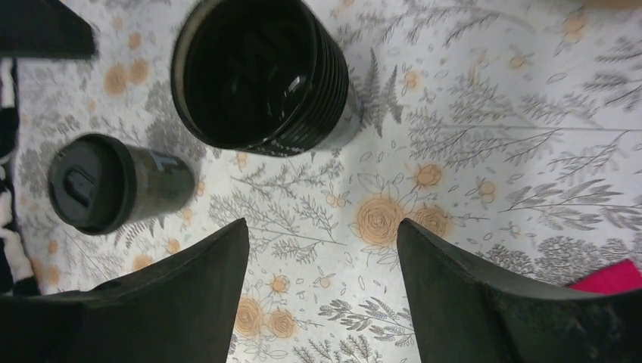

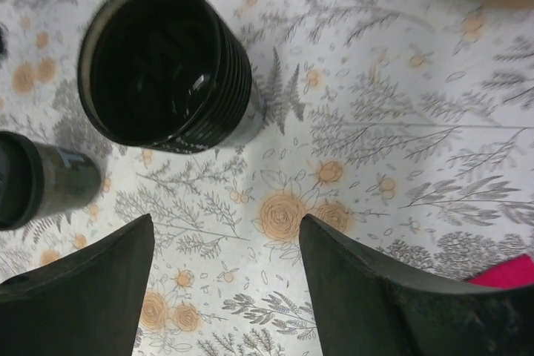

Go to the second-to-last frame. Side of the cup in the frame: left.
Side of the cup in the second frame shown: left.
